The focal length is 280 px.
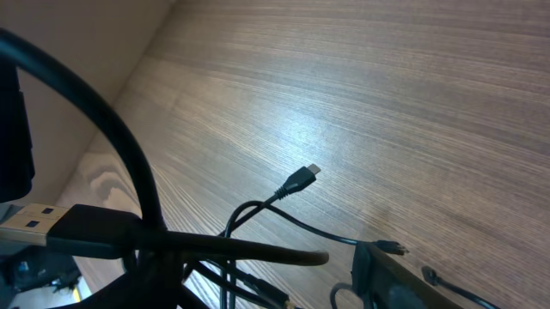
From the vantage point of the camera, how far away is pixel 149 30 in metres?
0.775

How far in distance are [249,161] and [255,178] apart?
0.034 metres

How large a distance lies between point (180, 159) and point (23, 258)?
191.5 centimetres

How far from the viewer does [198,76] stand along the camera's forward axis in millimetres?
621

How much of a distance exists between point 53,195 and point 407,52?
0.905 m

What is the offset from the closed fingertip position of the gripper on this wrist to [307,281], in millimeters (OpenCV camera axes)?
(46, 132, 267)

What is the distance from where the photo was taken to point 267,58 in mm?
531

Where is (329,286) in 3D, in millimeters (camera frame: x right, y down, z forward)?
(72, 166, 347)

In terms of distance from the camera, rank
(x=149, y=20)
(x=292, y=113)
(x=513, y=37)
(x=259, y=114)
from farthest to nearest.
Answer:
(x=149, y=20)
(x=259, y=114)
(x=292, y=113)
(x=513, y=37)

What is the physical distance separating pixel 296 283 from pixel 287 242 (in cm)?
5.4

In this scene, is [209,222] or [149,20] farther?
[149,20]

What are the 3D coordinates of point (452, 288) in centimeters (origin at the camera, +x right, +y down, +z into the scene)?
(18.8, 14.1, 28.7)

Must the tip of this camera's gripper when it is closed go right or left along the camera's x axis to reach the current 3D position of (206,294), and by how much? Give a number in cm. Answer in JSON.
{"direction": "left", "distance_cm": 10.2}

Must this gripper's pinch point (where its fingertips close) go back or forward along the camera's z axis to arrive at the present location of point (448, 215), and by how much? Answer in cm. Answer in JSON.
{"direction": "forward", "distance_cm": 21.4}

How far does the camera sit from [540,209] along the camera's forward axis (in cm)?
27.4

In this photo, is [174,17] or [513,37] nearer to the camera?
[513,37]

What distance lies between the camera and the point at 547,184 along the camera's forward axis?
0.277 m

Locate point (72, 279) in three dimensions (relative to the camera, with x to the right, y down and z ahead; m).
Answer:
(-1.330, 0.839, 1.839)

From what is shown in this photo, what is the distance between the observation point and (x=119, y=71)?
760mm

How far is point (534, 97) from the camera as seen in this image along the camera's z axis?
30.5 centimetres

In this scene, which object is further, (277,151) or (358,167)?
(277,151)

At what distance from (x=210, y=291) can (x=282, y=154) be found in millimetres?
240

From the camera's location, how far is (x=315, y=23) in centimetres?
50.0

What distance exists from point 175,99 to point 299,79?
12.24 inches

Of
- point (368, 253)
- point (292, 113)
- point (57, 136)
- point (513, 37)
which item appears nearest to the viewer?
point (368, 253)

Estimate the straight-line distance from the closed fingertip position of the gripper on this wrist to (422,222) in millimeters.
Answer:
287

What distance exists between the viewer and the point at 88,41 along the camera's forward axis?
68.3cm
